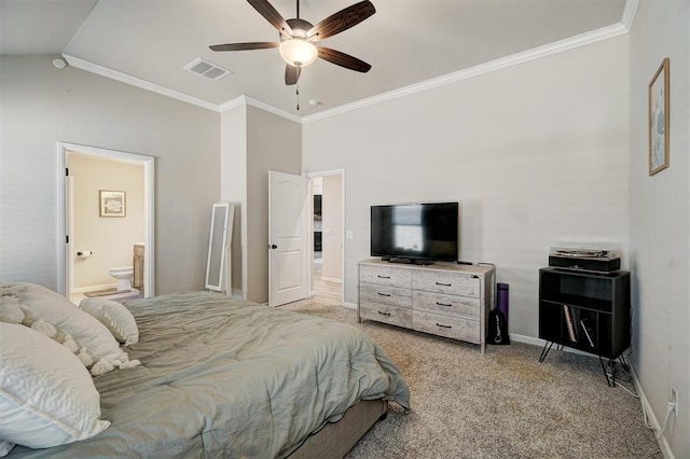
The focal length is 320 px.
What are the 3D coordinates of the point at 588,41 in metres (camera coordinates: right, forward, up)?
(2.25, 2.92, 1.74)

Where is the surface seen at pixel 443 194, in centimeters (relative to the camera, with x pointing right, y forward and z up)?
(119, 380, 42)

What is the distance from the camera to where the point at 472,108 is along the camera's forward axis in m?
3.58

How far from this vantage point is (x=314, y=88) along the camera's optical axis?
159 inches

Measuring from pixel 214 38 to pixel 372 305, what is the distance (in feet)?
10.6

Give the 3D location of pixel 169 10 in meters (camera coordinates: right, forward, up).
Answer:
(-1.42, 2.56, 1.78)

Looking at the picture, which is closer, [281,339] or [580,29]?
[281,339]

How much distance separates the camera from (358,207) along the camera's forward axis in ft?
15.0

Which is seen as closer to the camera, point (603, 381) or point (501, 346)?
point (603, 381)

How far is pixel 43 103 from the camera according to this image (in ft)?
10.4

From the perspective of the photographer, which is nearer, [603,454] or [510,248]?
[603,454]

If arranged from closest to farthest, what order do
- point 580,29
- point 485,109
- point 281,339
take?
point 281,339 → point 580,29 → point 485,109

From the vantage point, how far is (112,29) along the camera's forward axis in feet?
9.29

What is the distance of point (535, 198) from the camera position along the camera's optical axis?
10.5 ft

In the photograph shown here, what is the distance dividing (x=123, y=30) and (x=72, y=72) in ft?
3.31

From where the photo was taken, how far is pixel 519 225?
3.28m

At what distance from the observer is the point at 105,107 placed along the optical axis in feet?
11.7

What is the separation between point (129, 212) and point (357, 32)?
5644 mm

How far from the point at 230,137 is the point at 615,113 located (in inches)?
176

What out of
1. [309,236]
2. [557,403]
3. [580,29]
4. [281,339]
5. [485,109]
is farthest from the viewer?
[309,236]

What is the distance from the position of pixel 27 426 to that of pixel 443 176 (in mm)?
3777

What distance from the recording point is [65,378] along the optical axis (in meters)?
0.92

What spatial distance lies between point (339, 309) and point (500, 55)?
3.65m
